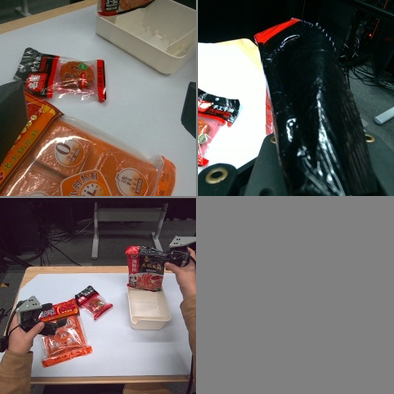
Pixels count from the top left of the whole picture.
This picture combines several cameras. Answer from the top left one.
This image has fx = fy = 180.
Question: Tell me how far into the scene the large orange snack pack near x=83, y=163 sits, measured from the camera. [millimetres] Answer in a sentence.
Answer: The estimated depth of the large orange snack pack near x=83, y=163 from the camera is 208mm.

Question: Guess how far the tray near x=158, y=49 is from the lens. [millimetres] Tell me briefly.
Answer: Measured from the camera, the tray near x=158, y=49 is 336mm away.

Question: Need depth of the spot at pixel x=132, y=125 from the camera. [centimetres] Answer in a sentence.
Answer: The camera is separated from the spot at pixel x=132, y=125 by 27.8cm.

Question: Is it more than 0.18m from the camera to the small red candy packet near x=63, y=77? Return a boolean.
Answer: True

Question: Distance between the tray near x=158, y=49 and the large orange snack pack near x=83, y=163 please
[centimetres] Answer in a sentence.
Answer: A straight line from the tray near x=158, y=49 to the large orange snack pack near x=83, y=163 would be 24.9cm long.

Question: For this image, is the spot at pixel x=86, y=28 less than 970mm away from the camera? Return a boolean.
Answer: True

